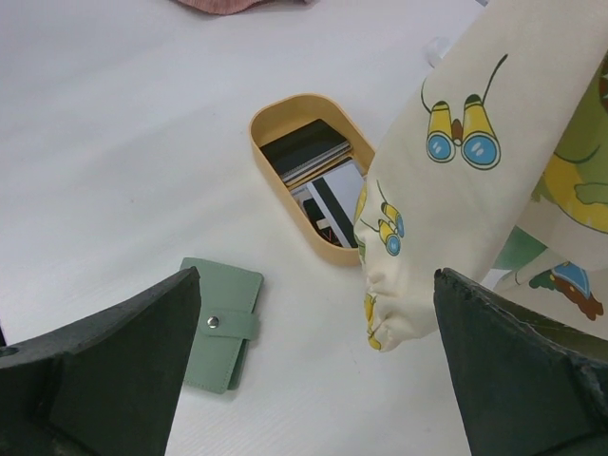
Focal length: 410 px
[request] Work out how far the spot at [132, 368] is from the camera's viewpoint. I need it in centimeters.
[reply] It's about 9.6 centimeters away.
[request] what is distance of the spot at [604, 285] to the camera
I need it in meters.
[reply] Roughly 0.181 meters from the viewpoint.
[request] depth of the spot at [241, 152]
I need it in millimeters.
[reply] I'd estimate 452 millimeters.
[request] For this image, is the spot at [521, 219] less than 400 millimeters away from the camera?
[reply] Yep.
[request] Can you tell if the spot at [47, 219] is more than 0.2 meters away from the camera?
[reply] Yep.
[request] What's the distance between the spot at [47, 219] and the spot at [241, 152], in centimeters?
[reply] Around 20.3 centimeters.
